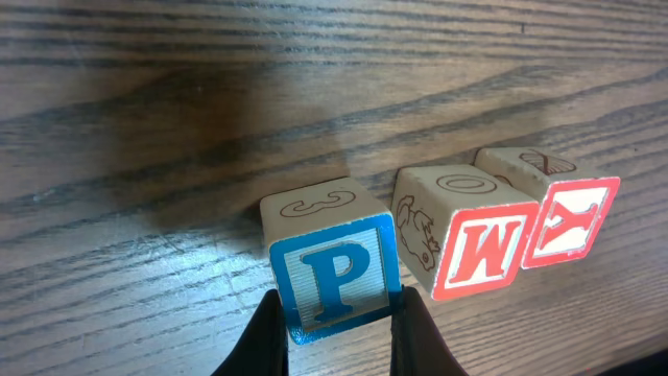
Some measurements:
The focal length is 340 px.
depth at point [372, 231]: 3.1in.
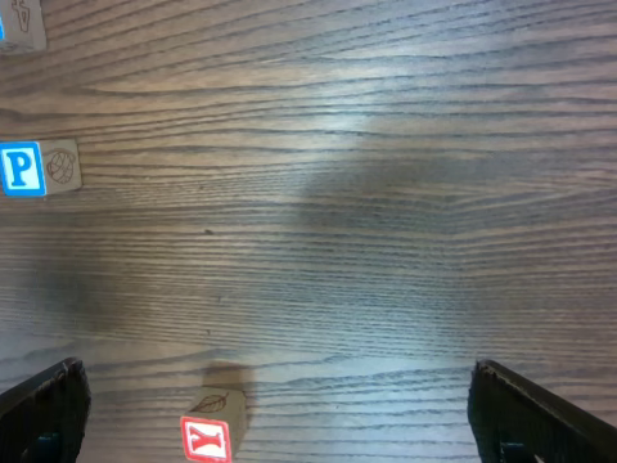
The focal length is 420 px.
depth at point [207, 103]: 8.7in.
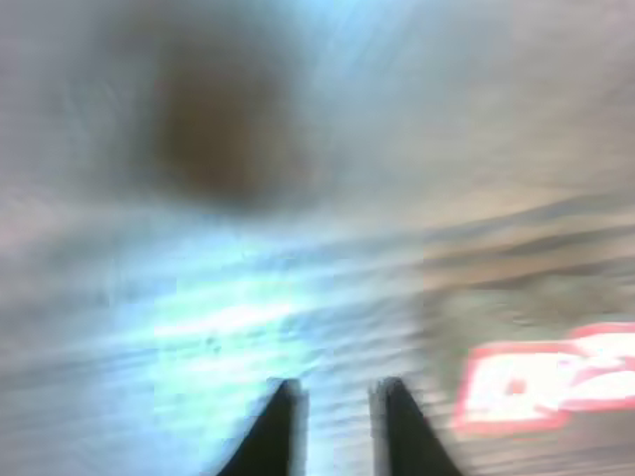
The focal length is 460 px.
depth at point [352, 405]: 6.4in.
